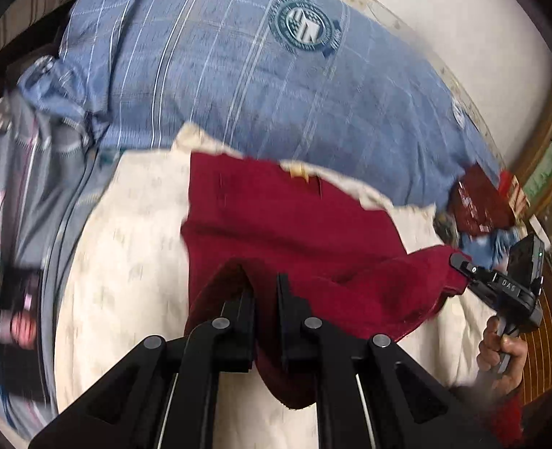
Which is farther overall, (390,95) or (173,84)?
(390,95)

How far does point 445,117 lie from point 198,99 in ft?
2.169

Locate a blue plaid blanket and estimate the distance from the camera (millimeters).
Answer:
(277, 94), 363 millimeters

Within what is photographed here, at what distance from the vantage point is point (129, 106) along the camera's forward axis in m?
0.295

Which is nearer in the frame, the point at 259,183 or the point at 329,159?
the point at 259,183

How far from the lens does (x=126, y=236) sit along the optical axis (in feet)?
0.670

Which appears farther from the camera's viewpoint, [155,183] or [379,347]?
[155,183]

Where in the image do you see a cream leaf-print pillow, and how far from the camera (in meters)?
(132, 260), 0.193 meters

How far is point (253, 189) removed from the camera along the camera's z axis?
0.316 m

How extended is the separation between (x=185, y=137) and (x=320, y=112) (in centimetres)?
26.3

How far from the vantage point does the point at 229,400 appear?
0.150 metres

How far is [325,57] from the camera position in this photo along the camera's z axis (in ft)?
1.128

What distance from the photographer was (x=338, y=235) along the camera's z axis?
1.084ft

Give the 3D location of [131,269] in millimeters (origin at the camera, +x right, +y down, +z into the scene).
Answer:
(-145, 46, 187)

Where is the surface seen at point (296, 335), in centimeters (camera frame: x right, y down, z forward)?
(0.8, 4.1, 7.4)

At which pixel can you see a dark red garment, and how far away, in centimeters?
(295, 224), 30.6 centimeters

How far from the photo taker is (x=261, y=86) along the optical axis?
1.142 feet

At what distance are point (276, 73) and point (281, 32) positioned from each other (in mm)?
90

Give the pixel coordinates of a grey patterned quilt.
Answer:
[31,202]

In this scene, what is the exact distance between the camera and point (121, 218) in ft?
0.706

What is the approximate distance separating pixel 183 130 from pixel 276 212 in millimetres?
214

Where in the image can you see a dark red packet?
[483, 202]
